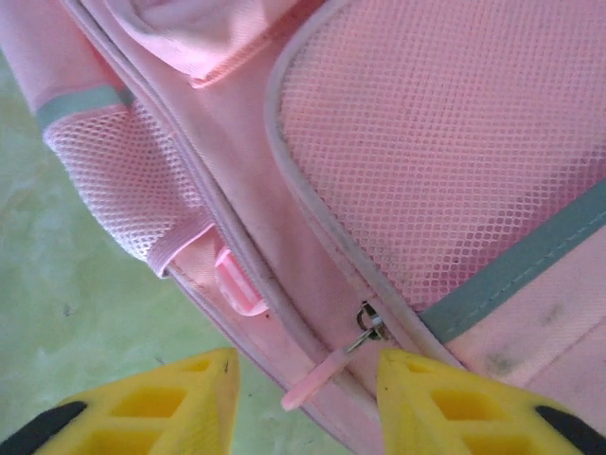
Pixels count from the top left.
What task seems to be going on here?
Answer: Probably reaching for the bag's zipper pull
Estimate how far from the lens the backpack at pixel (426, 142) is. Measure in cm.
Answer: About 10.4 cm from the camera.
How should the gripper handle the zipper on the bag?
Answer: Grip the pull tab and pull gently along the zipper track
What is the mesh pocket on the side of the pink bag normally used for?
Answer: Holding a water bottle or small items
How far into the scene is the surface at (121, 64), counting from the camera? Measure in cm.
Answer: Around 14.6 cm.
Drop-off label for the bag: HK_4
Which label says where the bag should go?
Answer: The bag should go to HK_4.
